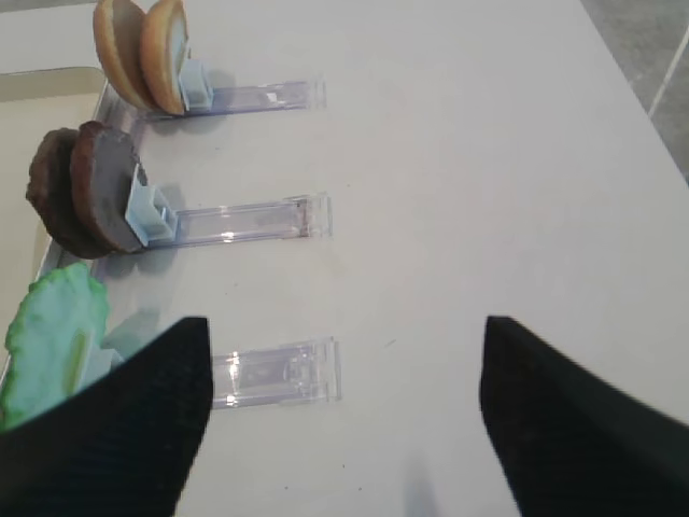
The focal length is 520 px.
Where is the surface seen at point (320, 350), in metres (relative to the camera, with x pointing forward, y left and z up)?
(0.343, 0.018, -0.071)

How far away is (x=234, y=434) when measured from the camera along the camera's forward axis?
12.43 inches

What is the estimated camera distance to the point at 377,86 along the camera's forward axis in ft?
1.622

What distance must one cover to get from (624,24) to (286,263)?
1.932 meters

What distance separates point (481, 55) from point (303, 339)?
0.340m

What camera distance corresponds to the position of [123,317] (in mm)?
363

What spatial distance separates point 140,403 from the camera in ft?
0.269

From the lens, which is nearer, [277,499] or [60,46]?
[277,499]

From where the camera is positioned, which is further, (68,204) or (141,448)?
(68,204)

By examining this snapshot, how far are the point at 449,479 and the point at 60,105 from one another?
1.494ft

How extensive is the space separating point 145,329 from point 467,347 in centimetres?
21.6

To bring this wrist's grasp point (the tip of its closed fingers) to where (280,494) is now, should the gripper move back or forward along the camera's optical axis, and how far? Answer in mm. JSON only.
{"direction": "forward", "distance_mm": 175}

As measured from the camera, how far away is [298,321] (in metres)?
0.356

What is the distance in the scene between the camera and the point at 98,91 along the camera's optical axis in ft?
1.615

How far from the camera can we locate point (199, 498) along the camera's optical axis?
0.977 ft

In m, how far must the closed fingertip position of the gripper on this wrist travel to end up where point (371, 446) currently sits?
0.209

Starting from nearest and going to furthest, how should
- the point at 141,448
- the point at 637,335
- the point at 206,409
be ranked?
the point at 141,448 < the point at 206,409 < the point at 637,335

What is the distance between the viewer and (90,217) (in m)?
0.317

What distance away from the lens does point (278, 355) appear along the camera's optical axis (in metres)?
0.343

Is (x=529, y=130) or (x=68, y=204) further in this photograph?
(x=529, y=130)

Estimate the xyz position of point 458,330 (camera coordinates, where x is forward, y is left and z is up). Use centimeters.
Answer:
(34.9, -7.3, -5.8)

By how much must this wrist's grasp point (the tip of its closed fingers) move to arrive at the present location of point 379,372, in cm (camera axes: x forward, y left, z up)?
(21.1, -2.1, -5.7)

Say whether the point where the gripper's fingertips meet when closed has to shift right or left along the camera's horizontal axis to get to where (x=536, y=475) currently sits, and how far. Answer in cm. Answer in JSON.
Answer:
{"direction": "right", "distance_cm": 3.4}

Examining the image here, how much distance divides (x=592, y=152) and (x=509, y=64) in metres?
0.128

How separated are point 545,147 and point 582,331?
17.0 centimetres

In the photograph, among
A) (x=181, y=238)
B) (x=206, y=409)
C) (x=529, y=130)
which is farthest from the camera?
(x=529, y=130)

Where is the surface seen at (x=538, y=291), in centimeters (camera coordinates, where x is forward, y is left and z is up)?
(36.5, -13.2, -3.4)
